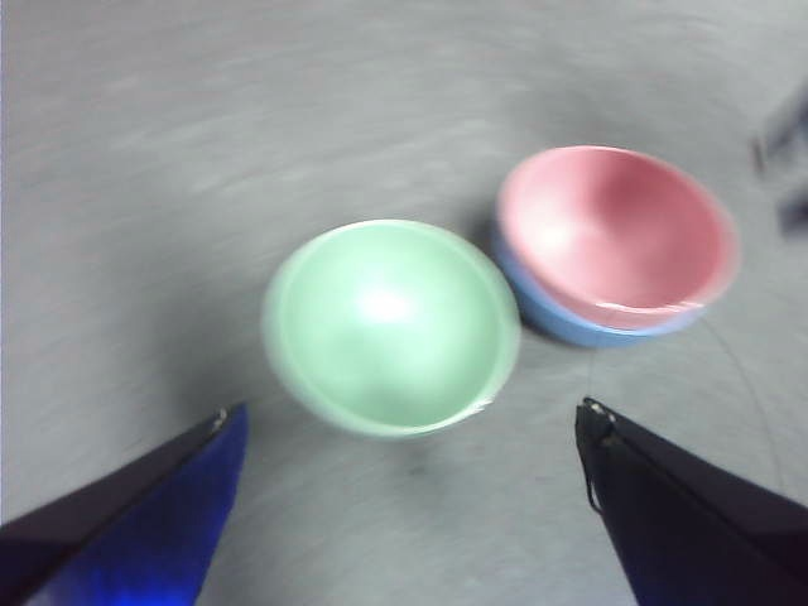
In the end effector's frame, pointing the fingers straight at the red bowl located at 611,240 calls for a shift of 162 millimeters to the right and 44 millimeters down.
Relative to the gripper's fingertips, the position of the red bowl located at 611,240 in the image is higher.
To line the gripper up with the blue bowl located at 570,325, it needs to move 105 millimeters to the right.
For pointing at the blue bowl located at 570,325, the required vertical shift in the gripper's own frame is down.
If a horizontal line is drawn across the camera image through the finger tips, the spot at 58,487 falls below it.
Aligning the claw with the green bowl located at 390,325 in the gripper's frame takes 17 millimeters to the left and 92 millimeters down.
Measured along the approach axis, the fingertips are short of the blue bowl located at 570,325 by 241 millimeters.
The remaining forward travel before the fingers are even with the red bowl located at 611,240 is 344 millimeters.
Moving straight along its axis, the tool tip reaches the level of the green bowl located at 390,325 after 277 millimeters.
